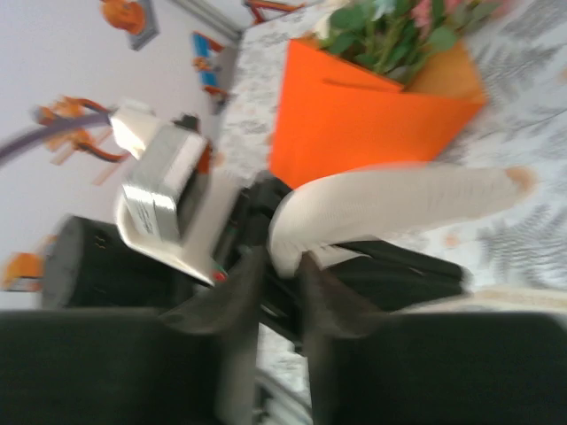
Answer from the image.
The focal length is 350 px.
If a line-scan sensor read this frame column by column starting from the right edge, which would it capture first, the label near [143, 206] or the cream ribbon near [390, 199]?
the cream ribbon
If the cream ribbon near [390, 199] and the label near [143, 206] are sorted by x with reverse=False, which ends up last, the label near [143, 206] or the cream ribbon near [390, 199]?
the cream ribbon
